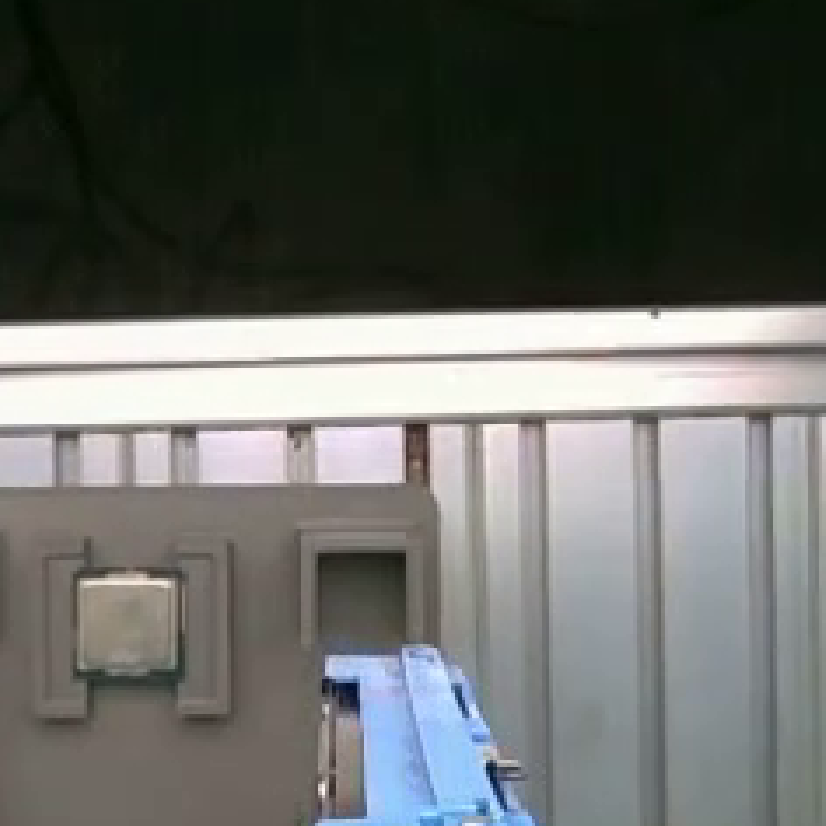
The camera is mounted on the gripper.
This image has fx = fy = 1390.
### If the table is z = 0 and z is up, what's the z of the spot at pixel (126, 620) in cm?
2.1

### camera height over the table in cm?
47.8

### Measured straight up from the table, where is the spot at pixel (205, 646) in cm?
1.8

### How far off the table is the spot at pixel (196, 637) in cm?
1.8

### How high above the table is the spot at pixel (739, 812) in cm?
0.0

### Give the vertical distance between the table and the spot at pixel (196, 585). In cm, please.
1.7

